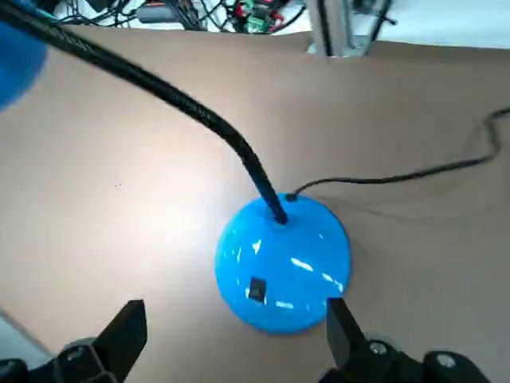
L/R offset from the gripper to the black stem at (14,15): Left by 7.9 cm.
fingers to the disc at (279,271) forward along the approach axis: 13.3 cm.
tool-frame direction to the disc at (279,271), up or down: Down.
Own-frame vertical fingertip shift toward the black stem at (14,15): Up.
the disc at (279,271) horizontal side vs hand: Right.
